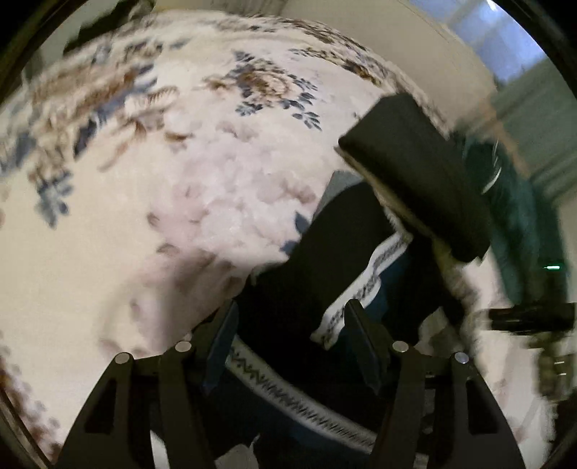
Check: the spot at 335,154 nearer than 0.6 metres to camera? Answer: Yep
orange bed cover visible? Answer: Nope
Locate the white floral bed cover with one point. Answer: 152,201
